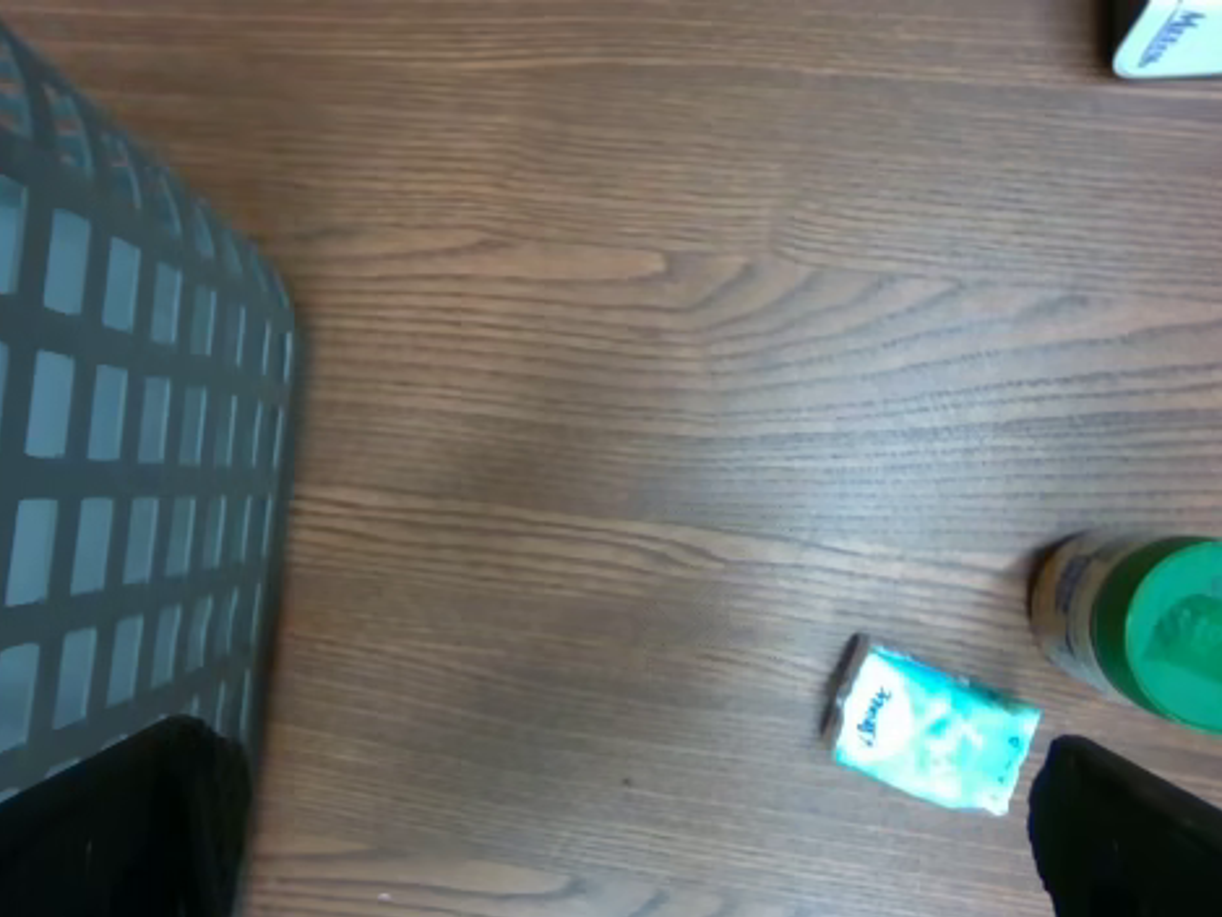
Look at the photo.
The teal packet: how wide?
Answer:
about 5.0 centimeters
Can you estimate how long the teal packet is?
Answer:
about 7.7 centimeters
